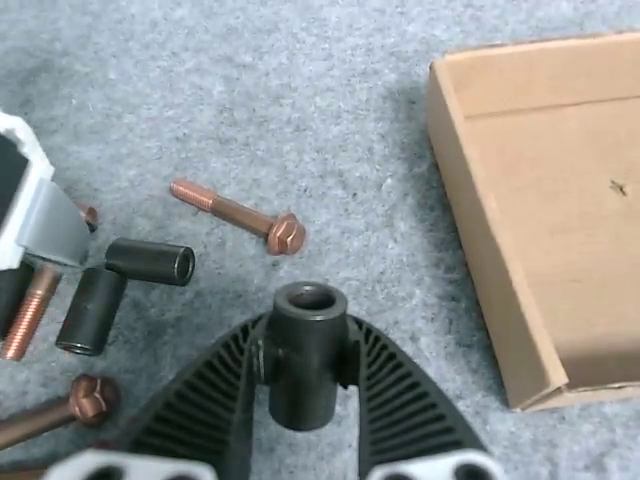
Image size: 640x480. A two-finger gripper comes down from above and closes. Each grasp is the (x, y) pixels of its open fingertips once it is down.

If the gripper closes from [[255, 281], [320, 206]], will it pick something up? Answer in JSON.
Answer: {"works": true}

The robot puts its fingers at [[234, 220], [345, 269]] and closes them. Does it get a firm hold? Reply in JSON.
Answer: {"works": true}

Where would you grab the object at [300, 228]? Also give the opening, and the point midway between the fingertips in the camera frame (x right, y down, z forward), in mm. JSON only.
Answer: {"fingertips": [[259, 224], [318, 260]], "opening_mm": 34, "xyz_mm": [-20, 1, 205]}

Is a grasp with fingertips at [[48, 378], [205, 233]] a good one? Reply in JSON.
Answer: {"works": true}

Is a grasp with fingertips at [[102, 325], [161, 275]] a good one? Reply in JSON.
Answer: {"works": false, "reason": "too_narrow"}

